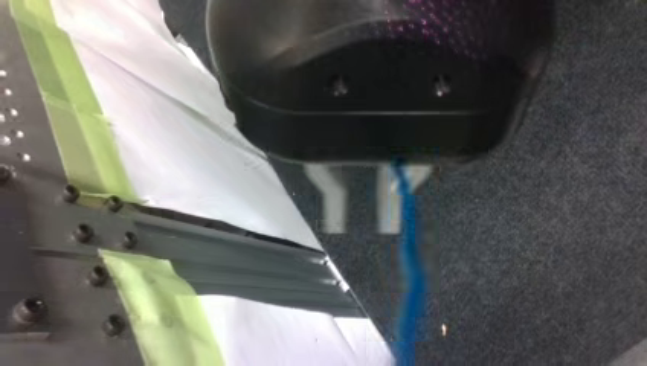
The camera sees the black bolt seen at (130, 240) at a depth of 281 mm.
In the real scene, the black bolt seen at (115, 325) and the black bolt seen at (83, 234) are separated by 58 mm, point to point.
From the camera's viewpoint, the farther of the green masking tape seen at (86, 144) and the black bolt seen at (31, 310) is the green masking tape.
